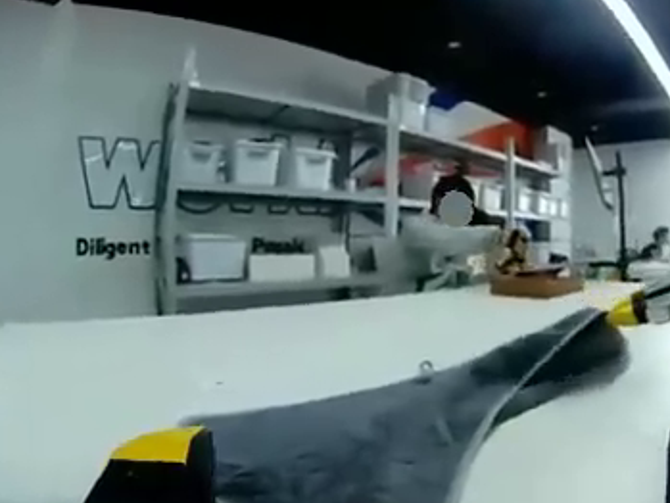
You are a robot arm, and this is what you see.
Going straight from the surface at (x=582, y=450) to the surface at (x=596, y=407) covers 10.8 cm.
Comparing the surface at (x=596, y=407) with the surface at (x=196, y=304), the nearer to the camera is the surface at (x=596, y=407).
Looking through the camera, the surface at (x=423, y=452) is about 32.2 cm away.
